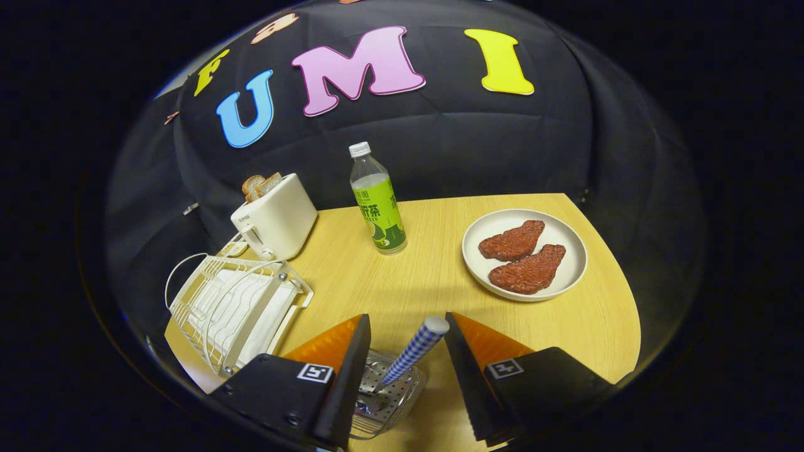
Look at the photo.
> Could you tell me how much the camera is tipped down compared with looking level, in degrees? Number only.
35
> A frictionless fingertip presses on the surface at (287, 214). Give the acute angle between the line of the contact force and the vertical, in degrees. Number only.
90
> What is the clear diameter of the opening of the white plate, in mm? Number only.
193
